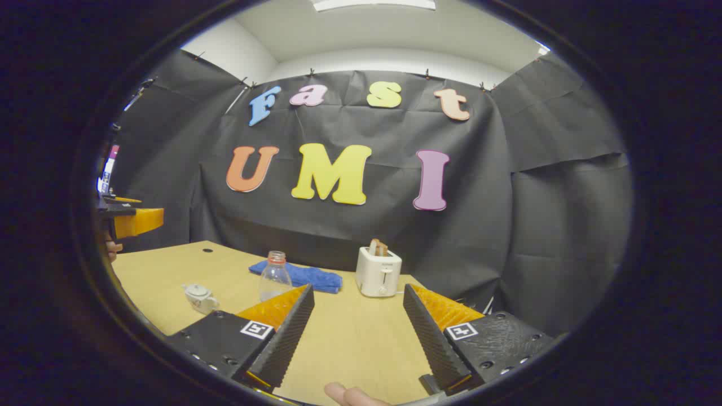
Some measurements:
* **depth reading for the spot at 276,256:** 27.1 centimeters.
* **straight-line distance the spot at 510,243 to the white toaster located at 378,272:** 60.9 centimeters.
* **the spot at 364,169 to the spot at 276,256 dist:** 63.1 centimeters.
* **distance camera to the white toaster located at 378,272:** 55.5 centimeters.
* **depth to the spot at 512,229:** 59.9 centimeters.
